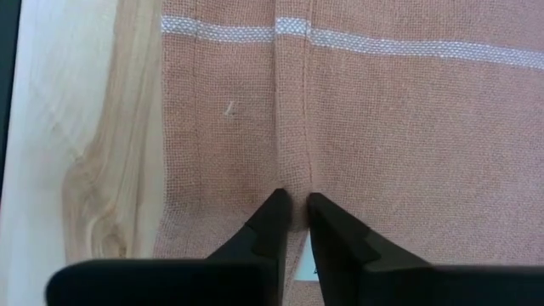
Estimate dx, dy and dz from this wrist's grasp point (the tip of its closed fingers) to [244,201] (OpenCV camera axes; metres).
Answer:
(-0.022, 0.001, 0.007)

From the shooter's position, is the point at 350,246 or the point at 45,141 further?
the point at 45,141

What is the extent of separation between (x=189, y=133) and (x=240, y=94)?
0.086ft

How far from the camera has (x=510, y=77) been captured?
0.396 feet

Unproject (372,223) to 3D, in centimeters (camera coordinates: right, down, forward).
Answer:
(4.4, 3.0, 12.0)

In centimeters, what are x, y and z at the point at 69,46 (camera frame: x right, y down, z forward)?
(-8.3, -4.4, 11.1)

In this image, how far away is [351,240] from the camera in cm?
6.7

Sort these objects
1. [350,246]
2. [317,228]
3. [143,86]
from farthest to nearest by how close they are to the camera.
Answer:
[143,86] > [317,228] > [350,246]

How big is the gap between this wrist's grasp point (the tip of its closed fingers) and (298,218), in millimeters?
9

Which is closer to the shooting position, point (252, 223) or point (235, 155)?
point (252, 223)

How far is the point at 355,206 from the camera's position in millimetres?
119

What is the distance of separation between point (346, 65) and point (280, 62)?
2.8cm

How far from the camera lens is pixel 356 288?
6.2cm

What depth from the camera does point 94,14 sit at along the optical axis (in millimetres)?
110

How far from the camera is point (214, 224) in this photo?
11.6cm

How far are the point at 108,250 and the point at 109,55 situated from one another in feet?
0.27

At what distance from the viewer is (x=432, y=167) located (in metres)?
0.12

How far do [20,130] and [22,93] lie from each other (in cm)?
1.5

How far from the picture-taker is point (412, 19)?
0.12 m

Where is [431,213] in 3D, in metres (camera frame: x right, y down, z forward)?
(0.071, 0.026, 0.122)

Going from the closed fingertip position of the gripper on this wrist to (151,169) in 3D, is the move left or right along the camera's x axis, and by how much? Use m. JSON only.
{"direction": "left", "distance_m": 0.061}

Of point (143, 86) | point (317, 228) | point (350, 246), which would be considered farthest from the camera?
point (143, 86)

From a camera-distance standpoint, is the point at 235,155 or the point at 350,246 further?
the point at 235,155

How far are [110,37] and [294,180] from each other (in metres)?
0.10

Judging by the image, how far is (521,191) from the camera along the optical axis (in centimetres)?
12.4

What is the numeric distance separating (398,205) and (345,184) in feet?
0.08

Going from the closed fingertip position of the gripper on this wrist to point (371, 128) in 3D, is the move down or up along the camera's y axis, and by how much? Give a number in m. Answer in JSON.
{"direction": "up", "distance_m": 0.030}
